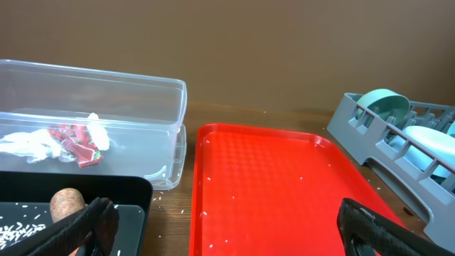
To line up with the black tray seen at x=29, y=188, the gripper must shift left.
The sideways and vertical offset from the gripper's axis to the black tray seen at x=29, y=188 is 23.4 centimetres to the left and 11.1 centimetres down.
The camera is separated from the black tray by 27.1 centimetres.
